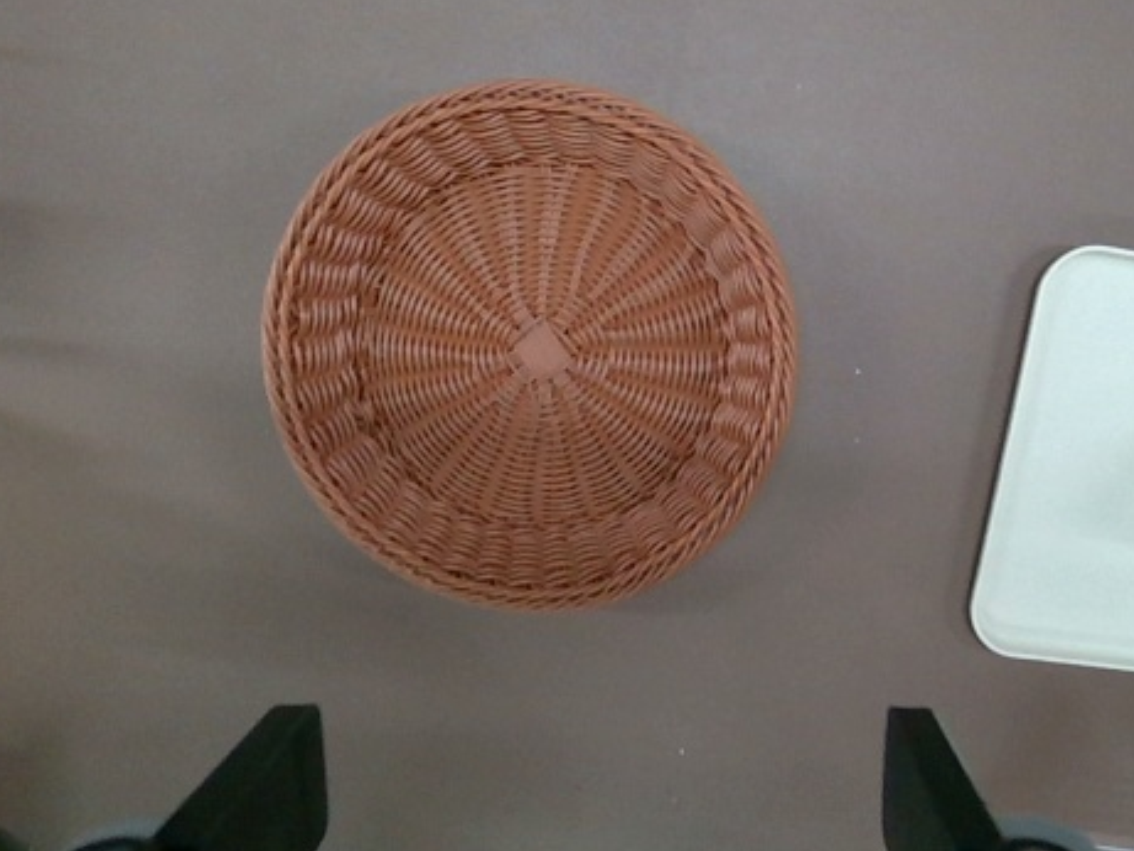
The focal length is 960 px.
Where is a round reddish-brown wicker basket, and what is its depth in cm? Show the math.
Location: (532, 323)
Edge pixels: (264, 345), (793, 345)
Span in pixels = 793 - 264 = 529 px
Actual span ≈ 28.9 cm
Distance from the camera = focal length × actual span / span in pixels = 960 × 28.9 / 529 = 52.4 cm
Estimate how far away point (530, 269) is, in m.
0.558
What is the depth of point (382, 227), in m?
0.545
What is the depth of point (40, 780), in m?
0.619
